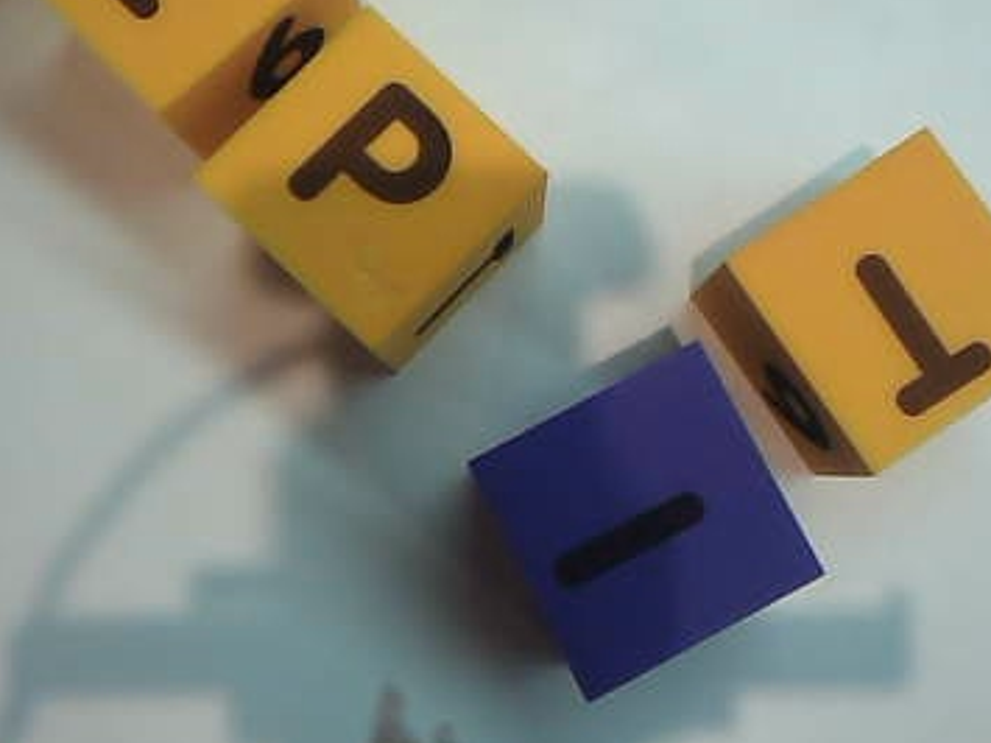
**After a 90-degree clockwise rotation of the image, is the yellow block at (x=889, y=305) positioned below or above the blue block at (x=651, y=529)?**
below

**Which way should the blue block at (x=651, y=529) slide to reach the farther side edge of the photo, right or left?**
left

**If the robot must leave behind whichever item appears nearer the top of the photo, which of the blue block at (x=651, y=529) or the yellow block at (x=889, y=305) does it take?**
the blue block

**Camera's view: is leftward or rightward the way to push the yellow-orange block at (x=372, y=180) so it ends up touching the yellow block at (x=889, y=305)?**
rightward

